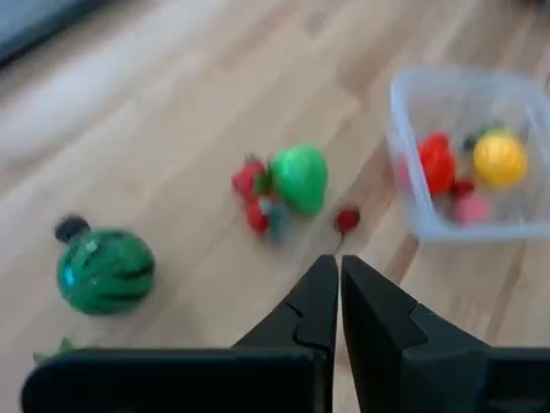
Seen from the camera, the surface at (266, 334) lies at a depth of 6.3cm.
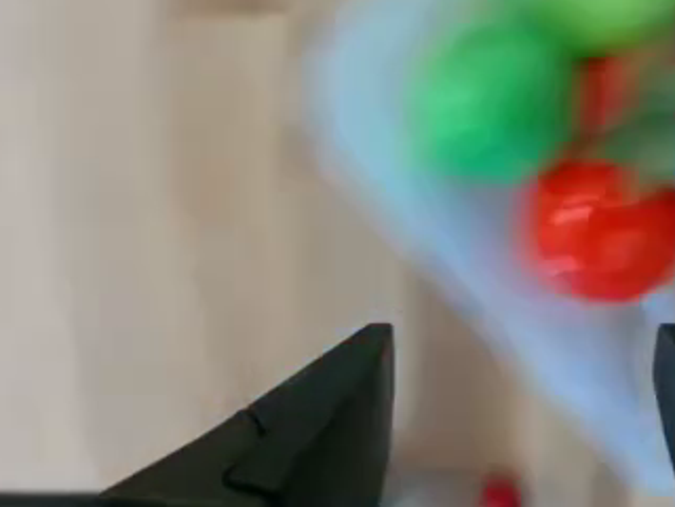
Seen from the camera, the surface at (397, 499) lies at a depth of 28.1cm.
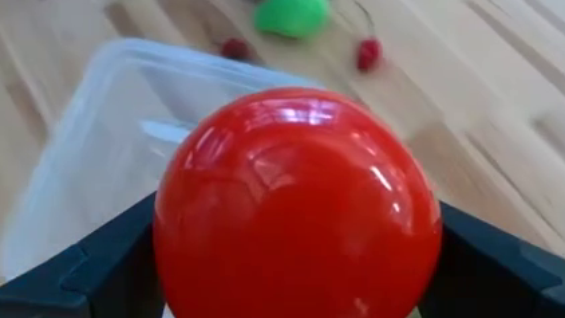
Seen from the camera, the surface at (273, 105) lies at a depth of 8.0cm.
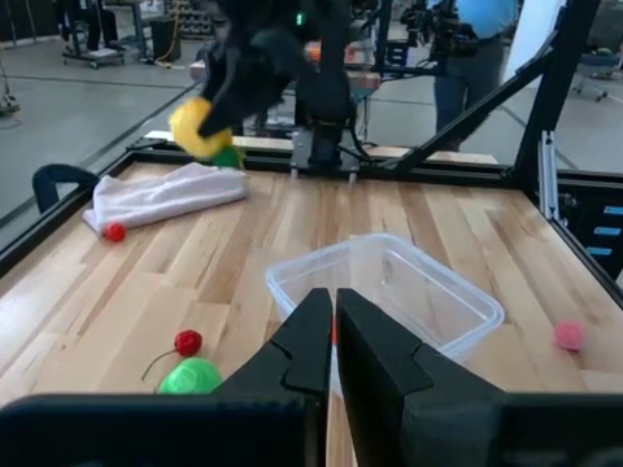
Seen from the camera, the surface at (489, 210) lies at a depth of 69.6cm.
